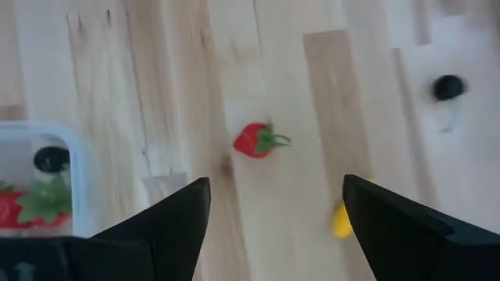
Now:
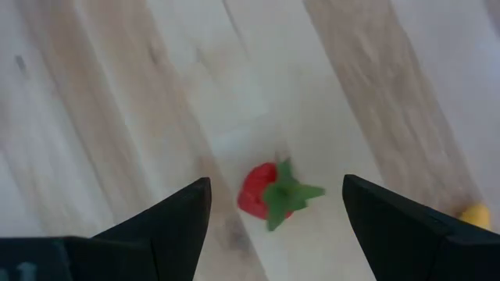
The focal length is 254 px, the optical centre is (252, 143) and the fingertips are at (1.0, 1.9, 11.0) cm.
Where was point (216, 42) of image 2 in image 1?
[245, 43]
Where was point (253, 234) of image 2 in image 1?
[237, 167]
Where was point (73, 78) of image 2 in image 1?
[143, 37]
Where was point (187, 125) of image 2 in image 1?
[213, 88]
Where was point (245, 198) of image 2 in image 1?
[239, 142]
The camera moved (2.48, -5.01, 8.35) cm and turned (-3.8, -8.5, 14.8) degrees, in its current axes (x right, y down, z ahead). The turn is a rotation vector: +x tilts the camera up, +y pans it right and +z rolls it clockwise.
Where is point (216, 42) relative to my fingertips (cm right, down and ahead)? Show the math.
Match in image 1: (245, 43)
Lens distortion: small
Without the rotation = (245, 43) rotated by (3.8, 8.5, -14.8) degrees = (254, 24)
Shift in x = 254 − 216 = 38 px
Pixels from centre = 254 − 252 = 2 px
Depth = (focal length × move right − pixels from centre × move ahead) ÷ shift = (254 × 2.48 − 2 × 8.35) ÷ 38 = (629.92 − 16.7) ÷ 38 = 613.22 ÷ 38 = 16.1 cm
Right of the camera = (x − centre x) × depth ÷ focal length = (216 − 252) × 16.1 ÷ 254 = -2.3 cm
Down from the camera = (y − centre y) × depth ÷ focal length = (42 − 143) × 16.1 ÷ 254 = -6.4 cm
Offset = (right, down, depth) − fingertips = (-2.3, -6.4, 16.1) − (1.0, 1.9, 11.0) = (-3.3, -8.3, 5.1) cm
Between the fingers? no
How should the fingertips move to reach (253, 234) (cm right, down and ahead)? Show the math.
Match in image 1: (237, 167)
Lens distortion: small
Without the rotation = (237, 167) rotated by (3.8, 8.5, -14.8) degrees = (279, 148)
Shift in y = 148 − 234 = -86 px
Pixels from centre = 148 − 143 = 5 px
Depth = (focal length × move down − pixels from centre × move ahead) ÷ shift = (254 × (-5.01) − 5 × 8.35) ÷ (-86) = (-1272.54 − 41.75) ÷ (-86) = -1314.29 ÷ (-86) = 15.3 cm
Right of the camera = (x − centre x) × depth ÷ focal length = (253 − 252) × 15.3 ÷ 254 = 0.1 cm
Down from the camera = (y − centre y) × depth ÷ focal length = (234 − 143) × 15.3 ÷ 254 = 5.5 cm
Offset = (right, down, depth) − fingertips = (0.1, 5.5, 15.3) − (1.0, 1.9, 11.0) = (-0.9, 3.6, 4.3) cm
Between the fingers? no
